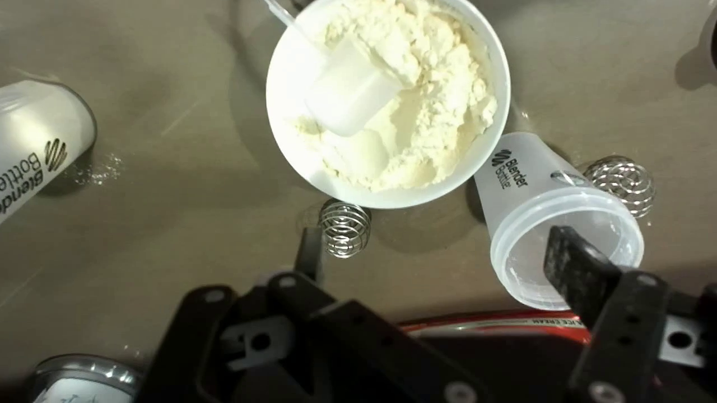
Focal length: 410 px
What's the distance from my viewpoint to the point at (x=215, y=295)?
Roughly 0.106 m from the viewpoint.
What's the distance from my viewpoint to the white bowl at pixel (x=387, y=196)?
Roughly 0.331 m from the viewpoint.
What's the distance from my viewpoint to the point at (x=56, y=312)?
Roughly 0.503 m from the viewpoint.
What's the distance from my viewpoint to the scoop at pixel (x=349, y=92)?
Roughly 0.277 m from the viewpoint.
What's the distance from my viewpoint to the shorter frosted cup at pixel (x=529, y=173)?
Roughly 0.285 m from the viewpoint.
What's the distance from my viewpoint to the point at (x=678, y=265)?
Roughly 0.434 m from the viewpoint.
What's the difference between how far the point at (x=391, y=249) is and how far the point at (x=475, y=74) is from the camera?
About 0.165 m.
